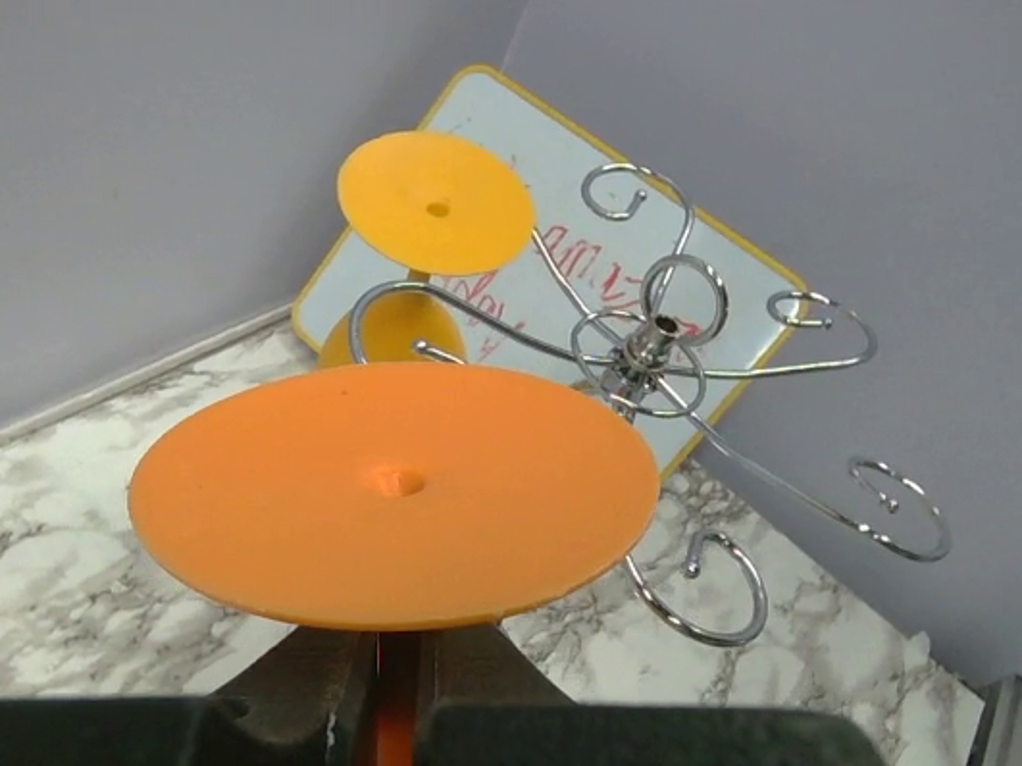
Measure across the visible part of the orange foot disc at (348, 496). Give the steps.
True span ≈ 7.1 cm
Opposite edges: (129, 496), (655, 496)
Apparent span = 655 − 129 = 526 px
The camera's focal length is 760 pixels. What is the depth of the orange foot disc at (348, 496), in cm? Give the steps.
Depth = focal length × true span / apparent span = 760 × 7.1 / 526 = 10.3 cm
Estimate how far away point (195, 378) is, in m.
0.645
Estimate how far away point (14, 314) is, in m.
0.504
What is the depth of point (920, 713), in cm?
66.4
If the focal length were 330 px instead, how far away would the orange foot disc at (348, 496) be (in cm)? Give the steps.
Depth = focal length × true span / apparent span = 330 × 7.1 / 526 = 4.5 cm
